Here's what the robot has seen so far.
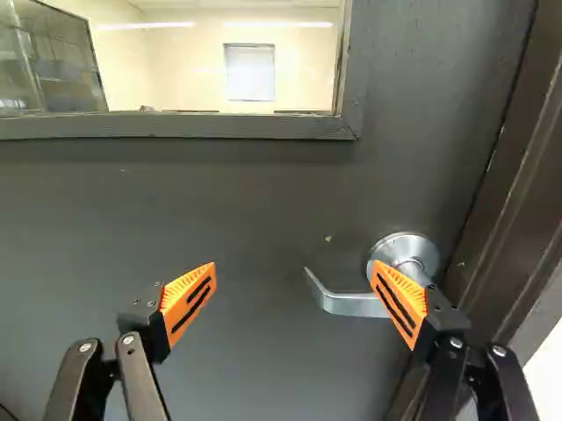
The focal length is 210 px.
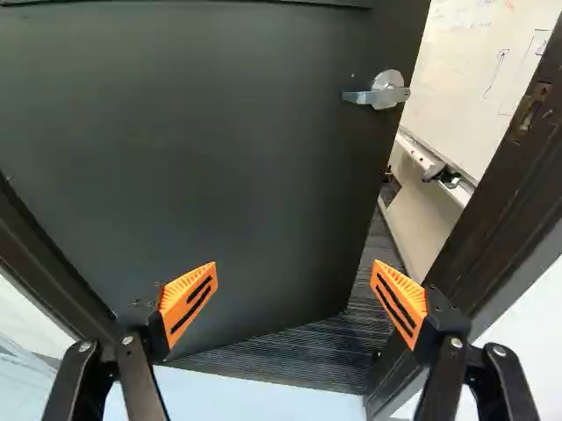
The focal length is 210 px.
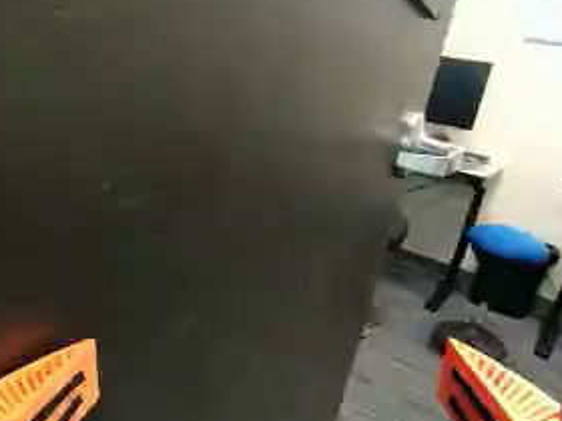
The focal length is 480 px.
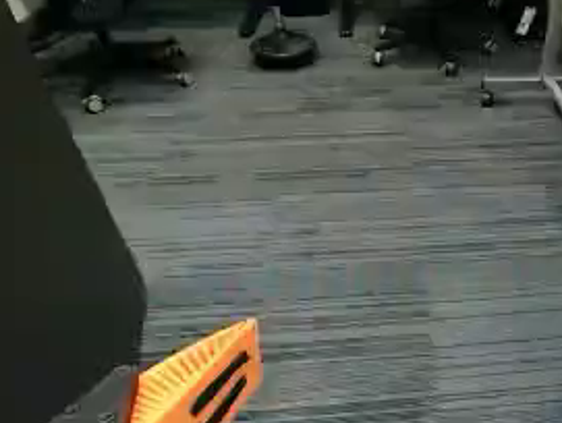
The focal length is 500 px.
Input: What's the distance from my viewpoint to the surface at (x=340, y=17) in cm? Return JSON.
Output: {"result_cm": 290.7}
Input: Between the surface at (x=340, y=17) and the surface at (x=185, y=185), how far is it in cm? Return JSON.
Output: {"result_cm": 161.1}
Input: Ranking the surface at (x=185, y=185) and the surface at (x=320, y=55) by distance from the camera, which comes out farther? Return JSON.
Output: {"result": "surface at (x=320, y=55)"}
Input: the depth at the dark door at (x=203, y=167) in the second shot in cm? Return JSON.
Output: {"result_cm": 48.8}
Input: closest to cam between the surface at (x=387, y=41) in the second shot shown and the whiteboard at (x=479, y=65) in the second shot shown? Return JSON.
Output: {"result": "surface at (x=387, y=41) in the second shot shown"}
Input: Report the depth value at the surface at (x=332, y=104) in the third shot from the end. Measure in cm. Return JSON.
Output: {"result_cm": 48.8}
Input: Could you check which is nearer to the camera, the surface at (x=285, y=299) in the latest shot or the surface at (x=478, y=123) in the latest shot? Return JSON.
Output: {"result": "surface at (x=285, y=299) in the latest shot"}
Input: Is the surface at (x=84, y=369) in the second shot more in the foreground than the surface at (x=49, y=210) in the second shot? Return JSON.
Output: {"result": true}
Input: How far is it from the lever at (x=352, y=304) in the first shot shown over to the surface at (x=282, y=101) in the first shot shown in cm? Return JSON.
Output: {"result_cm": 21.6}
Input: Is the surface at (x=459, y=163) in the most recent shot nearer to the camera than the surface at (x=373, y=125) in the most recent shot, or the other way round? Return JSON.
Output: {"result": "surface at (x=459, y=163) in the most recent shot"}
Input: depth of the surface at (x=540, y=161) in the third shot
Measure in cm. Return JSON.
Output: {"result_cm": 277.0}
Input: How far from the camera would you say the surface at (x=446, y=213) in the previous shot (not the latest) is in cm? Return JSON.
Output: {"result_cm": 309.6}
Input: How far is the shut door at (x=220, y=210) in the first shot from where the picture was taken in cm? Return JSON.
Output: {"result_cm": 24.1}
